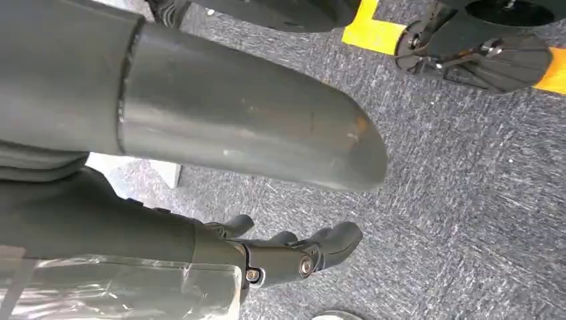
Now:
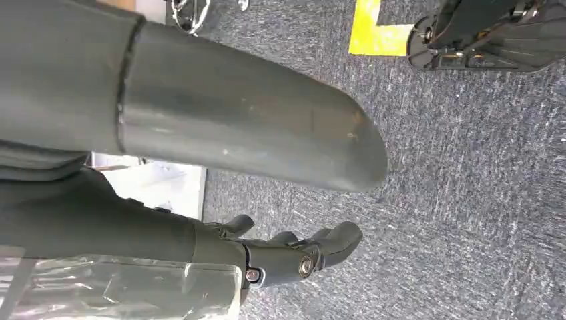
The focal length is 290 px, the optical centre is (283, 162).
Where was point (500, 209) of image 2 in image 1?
[448, 212]
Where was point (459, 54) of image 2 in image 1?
[439, 66]
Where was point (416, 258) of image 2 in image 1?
[369, 244]
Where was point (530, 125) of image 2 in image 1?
[488, 143]
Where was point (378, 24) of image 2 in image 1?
[373, 17]
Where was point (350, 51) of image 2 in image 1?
[343, 40]
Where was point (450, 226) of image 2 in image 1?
[404, 220]
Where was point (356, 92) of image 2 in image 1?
[342, 82]
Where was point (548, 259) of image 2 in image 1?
[476, 260]
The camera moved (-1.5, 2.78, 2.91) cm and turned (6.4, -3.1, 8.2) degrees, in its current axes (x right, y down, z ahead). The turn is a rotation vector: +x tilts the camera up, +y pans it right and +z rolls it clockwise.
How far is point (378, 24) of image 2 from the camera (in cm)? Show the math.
In image 1: (373, 17)
Lens distortion: small
Without the rotation = (373, 17) rotated by (-6.4, 3.1, -8.2) degrees = (367, 42)
Disparity in y = 42 - 24 = 18 px
Pixels from centre = 42 - 162 = -120 px
Depth = (focal length * move down - pixels from centre * move ahead) / disparity = (290 * 2.78 - (-120) * 2.91) / 18 = (806.2 - (-349.2)) / 18 = 1155.4 / 18 = 64.2 cm
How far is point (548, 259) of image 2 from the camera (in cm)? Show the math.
In image 1: (476, 260)
Lens distortion: small
Without the rotation = (476, 260) rotated by (-6.4, 3.1, -8.2) degrees = (524, 270)
Disparity in x = 524 - 548 = -24 px
Pixels from centre = 524 - 283 = 241 px
Depth = (focal length * move right - pixels from centre * move ahead) / disparity = (290 * (-1.5) - 241 * 2.91) / (-24) = (-435 - 701.31) / (-24) = -1136.31 / (-24) = 47.3 cm
